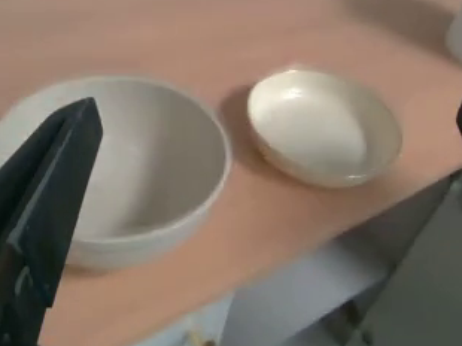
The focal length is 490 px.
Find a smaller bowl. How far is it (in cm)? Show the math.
Position in the image: (325, 126)
Edges: (247, 104), (397, 154)
Apparent size = sqrt((397 - 247)^2 + (154 - 104)^2) = 158 px
Physical size: about 13.8 cm
Distance = focal length * physical size / apparent size = 490 * 13.8 / 158 = 42.8 cm
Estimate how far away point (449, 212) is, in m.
0.647
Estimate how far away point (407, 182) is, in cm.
41.6
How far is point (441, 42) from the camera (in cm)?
63.8
